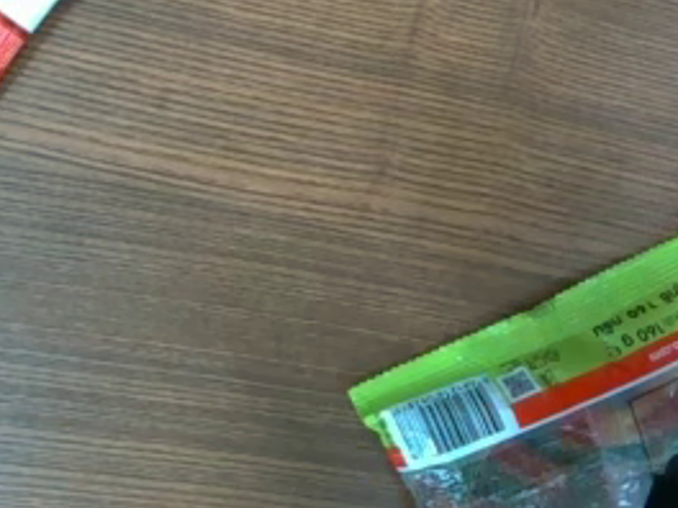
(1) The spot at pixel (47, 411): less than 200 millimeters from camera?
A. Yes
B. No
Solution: B.
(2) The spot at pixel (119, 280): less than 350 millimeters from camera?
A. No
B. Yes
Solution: B.
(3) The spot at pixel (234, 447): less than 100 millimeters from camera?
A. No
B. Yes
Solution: A.
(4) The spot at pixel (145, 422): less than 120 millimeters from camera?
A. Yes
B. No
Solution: B.
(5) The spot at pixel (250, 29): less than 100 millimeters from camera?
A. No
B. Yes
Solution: A.
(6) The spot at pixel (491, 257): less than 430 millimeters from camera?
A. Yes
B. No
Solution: A.
